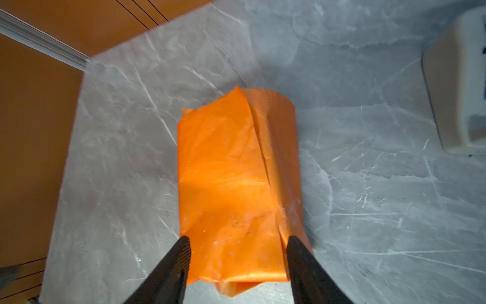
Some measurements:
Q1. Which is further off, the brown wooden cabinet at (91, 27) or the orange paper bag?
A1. The brown wooden cabinet, I'd say.

